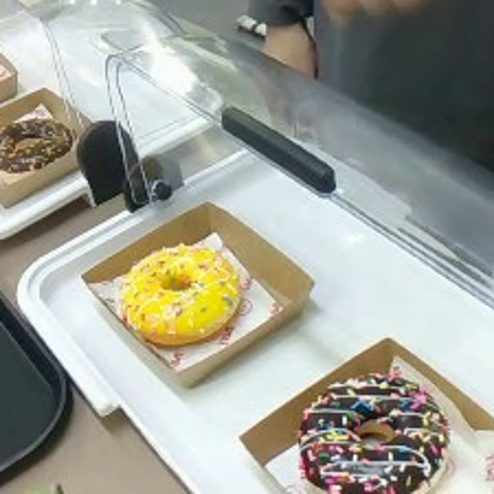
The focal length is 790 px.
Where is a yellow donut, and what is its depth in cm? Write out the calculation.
Position in the image: (185, 288)
Edges: (121, 296), (238, 296)
Span in pixels = 238 - 121 = 117 px
Physical span: about 8.8 cm
Distance from the camera = focal length * physical span / span in pixels = 790 * 8.8 / 117 = 59.4 cm
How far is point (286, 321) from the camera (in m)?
0.588
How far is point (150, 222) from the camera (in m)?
0.683
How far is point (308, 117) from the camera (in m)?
0.467
